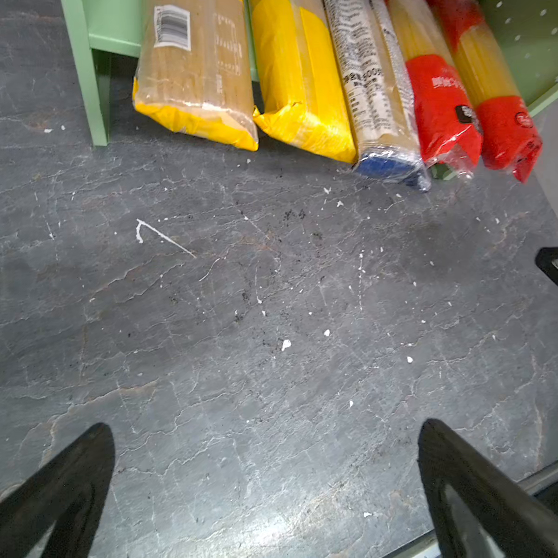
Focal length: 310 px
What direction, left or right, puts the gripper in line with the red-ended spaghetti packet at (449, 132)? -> right
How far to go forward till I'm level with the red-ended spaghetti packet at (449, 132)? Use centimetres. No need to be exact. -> 24
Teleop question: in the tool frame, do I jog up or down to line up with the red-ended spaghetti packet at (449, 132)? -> up
